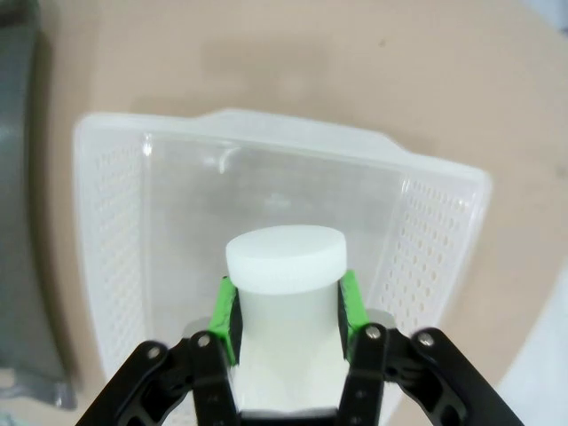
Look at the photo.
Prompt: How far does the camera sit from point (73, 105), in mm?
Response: approx. 181 mm

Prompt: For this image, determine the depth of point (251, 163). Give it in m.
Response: approx. 0.210 m

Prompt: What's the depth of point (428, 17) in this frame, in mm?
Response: approx. 185 mm

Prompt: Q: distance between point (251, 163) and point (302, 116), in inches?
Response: approx. 1.8 in

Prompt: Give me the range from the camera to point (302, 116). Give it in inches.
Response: approx. 8.0 in

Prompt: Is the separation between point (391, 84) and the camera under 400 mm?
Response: yes

